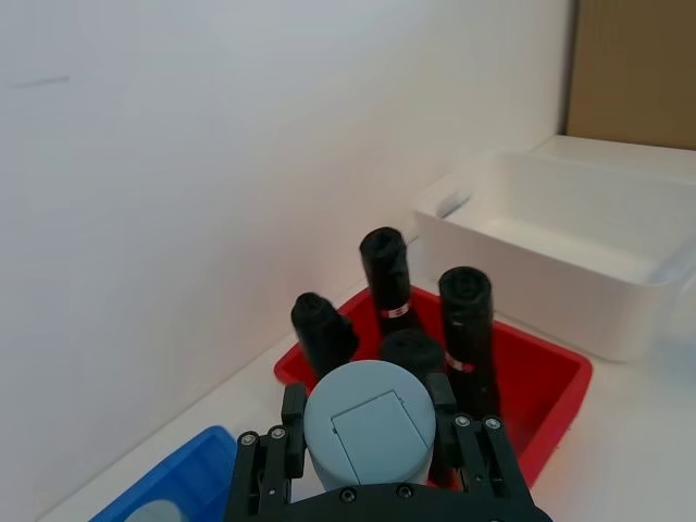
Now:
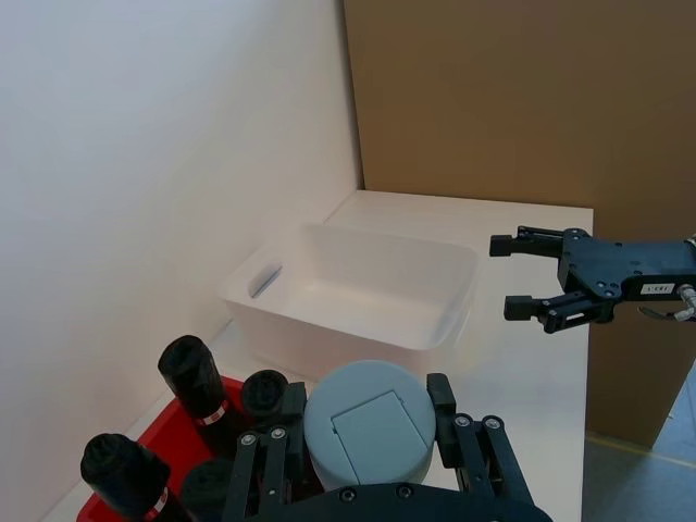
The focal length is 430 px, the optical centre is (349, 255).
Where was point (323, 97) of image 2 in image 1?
[538, 23]
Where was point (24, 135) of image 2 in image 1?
[272, 25]
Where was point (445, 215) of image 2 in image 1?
[668, 169]
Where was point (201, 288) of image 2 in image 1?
[389, 204]
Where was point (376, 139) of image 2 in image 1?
[592, 76]
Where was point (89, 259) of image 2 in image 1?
[304, 152]
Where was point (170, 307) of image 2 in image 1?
[360, 215]
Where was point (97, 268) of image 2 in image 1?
[309, 161]
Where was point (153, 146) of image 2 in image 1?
[370, 52]
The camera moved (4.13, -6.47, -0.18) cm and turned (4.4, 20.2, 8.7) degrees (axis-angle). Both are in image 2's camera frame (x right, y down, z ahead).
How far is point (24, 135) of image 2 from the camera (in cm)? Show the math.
Same point in image 1: (272, 25)
Lens distortion: small
With the camera's turn undone = (272, 25) rotated by (-4.4, -20.2, -8.7) degrees = (67, 63)
Disparity in y = 63 - 135 = -72 px
Pixels from centre = 63 - 255 = -192 px
Depth = (focal length * move down - pixels from centre * move ahead) / disparity = (430 * (-6.47) - (-192) * (-0.18)) / (-72) = (-2782.1 - 34.56) / (-72) = -2816.66 / (-72) = 39.1 cm
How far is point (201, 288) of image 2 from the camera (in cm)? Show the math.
Same point in image 1: (389, 204)
Lens distortion: small
With the camera's turn undone = (389, 204) rotated by (-4.4, -20.2, -8.7) degrees = (229, 243)
Disparity in y = 243 - 288 = -45 px
Pixels from centre = 243 - 255 = -12 px
Depth = (focal length * move down - pixels from centre * move ahead) / disparity = (430 * (-6.47) - (-12) * (-0.18)) / (-45) = (-2782.1 - 2.16) / (-45) = -2784.26 / (-45) = 61.9 cm
